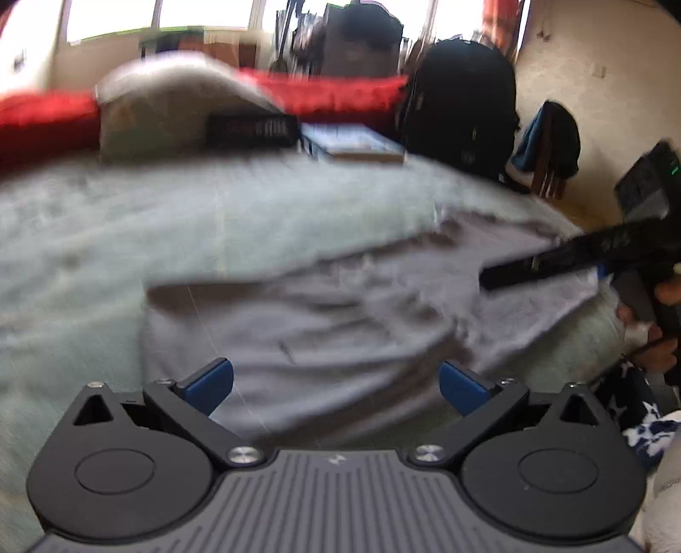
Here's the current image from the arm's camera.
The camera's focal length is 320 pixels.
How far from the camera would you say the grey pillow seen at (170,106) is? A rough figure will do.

around 52 cm

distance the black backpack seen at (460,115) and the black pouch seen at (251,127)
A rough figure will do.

around 55 cm

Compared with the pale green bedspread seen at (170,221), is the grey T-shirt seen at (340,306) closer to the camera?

yes

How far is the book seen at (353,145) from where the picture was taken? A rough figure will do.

around 67 cm

